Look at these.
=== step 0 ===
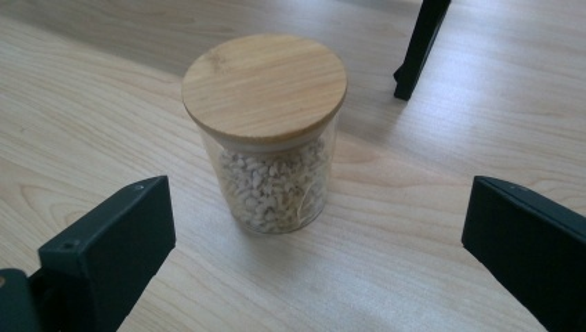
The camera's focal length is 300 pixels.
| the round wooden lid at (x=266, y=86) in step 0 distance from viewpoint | 0.130m |
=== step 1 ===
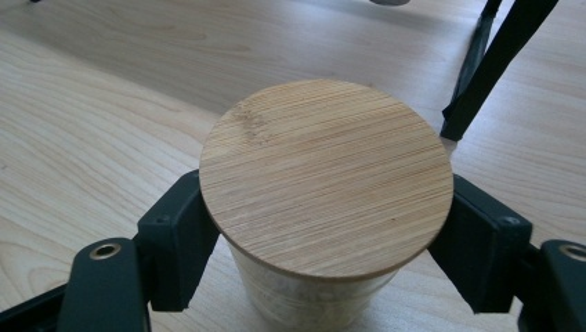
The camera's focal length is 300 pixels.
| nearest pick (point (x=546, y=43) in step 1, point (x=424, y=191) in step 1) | Point (x=424, y=191) in step 1 |
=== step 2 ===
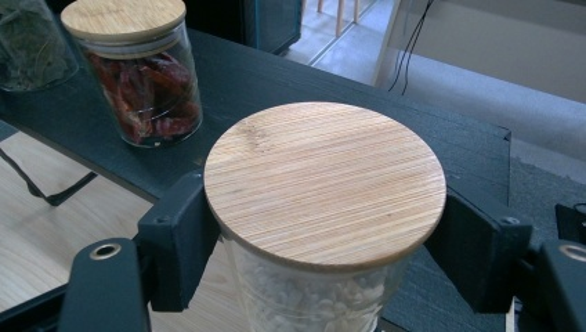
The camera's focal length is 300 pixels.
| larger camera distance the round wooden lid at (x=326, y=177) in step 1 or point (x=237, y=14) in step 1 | Point (x=237, y=14) in step 1 |
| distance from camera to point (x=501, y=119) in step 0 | 0.245m |
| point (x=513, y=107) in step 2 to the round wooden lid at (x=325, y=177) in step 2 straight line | 2.044m |
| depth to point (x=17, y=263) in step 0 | 0.182m |
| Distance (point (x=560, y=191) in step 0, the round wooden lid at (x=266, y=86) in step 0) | 0.212m |
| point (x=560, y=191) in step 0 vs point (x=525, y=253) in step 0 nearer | Point (x=525, y=253) in step 0 |
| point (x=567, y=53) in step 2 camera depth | 1.035m |
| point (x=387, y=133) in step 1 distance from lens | 0.083m |
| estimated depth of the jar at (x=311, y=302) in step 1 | 0.076m |
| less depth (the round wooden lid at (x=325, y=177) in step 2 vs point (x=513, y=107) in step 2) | The round wooden lid at (x=325, y=177) in step 2 |
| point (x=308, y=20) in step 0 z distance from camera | 0.335m |
